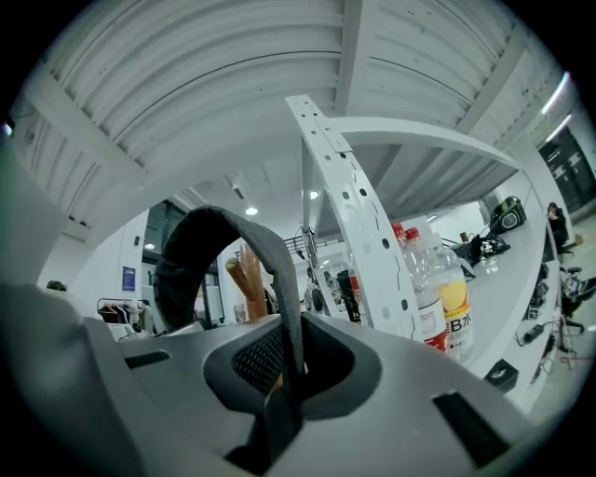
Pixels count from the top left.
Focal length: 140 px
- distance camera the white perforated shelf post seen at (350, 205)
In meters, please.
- 0.142 meters from the camera.
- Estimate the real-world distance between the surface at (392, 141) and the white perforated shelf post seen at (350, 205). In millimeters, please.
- Roughly 206 millimeters in a straight line.
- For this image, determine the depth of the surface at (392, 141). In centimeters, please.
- The surface at (392, 141) sits about 20.6 centimeters away.
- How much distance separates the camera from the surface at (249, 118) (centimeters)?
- Its depth is about 85.9 centimeters.
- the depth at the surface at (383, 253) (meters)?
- The surface at (383, 253) sits about 0.124 meters away.
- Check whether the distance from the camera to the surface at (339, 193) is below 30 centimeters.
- yes
